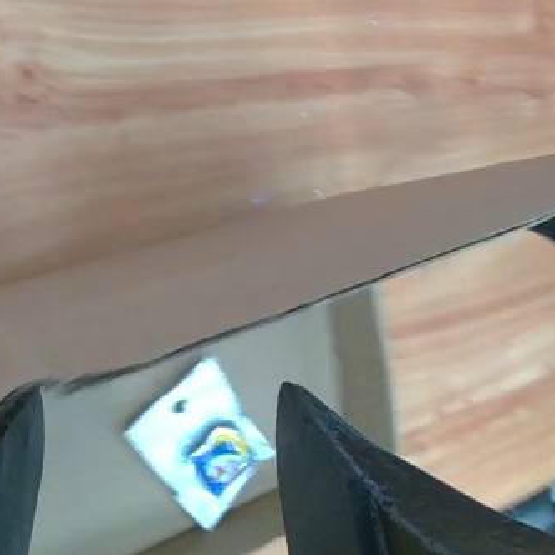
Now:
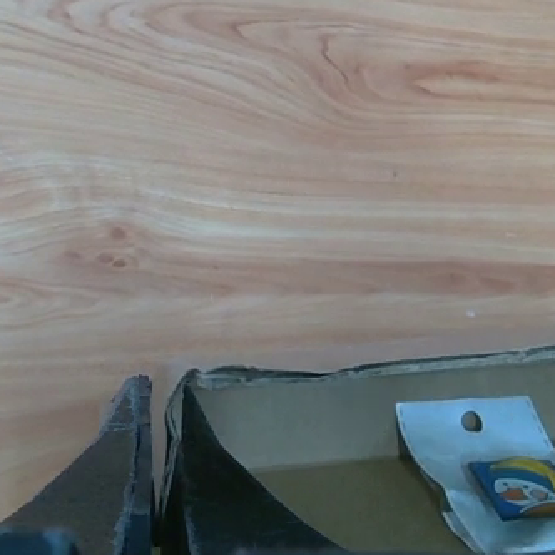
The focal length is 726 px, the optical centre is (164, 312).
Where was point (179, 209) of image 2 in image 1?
[74, 46]
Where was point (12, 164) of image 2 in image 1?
out of view
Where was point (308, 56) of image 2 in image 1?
out of view
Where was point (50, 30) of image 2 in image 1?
out of view
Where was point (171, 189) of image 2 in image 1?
[65, 27]
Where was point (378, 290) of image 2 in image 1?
[235, 102]
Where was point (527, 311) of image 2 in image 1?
[344, 108]
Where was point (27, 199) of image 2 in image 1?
out of view
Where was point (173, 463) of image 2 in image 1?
on the gripper
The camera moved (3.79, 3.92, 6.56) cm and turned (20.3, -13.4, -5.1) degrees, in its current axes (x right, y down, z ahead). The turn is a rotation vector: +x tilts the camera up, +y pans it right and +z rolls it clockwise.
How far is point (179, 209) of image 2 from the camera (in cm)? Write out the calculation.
In image 1: (74, 46)
Lens distortion: small
With the camera's turn undone = (74, 46) rotated by (-20.3, 13.4, 5.1) degrees = (258, 316)
Disparity in y = 316 - 209 = 107 px
Pixels from centre = 316 - 312 = 4 px
Depth = (focal length × move down - pixels from centre × move ahead) / disparity = (726 × 3.92 - 4 × 6.56) / 107 = (2845.92 - 26.24) / 107 = 2819.68 / 107 = 26.4 cm
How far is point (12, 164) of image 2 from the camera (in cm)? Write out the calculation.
In image 1: out of view, so can't triangulate
Estimated depth ≈ 25.6 cm
